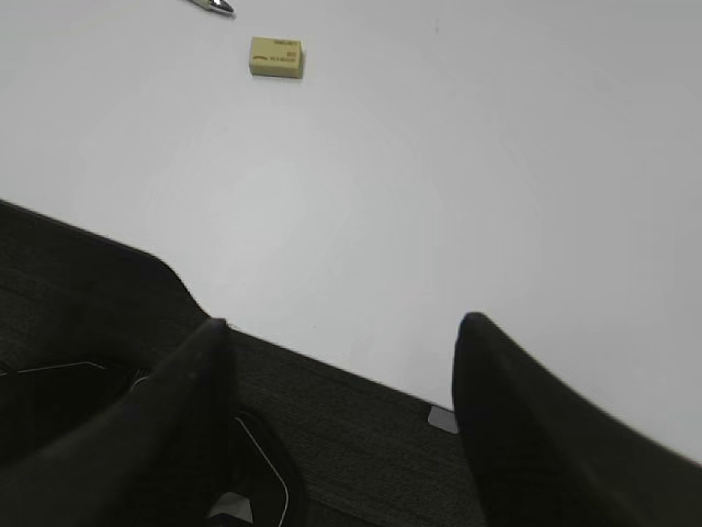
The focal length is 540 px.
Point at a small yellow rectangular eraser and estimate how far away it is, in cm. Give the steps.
Position in the image: (276, 57)
Opposite edges: (251, 55), (302, 59)
Size in pixels = √((302 − 251)² + (59 − 55)²) = 51 px
Actual size ≈ 3.2 cm
Depth = focal length × actual size / size in pixels = 540 × 3.2 / 51 = 33.9 cm
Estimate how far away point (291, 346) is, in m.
0.300
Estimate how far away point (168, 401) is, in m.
0.084
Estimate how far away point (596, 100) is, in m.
0.349
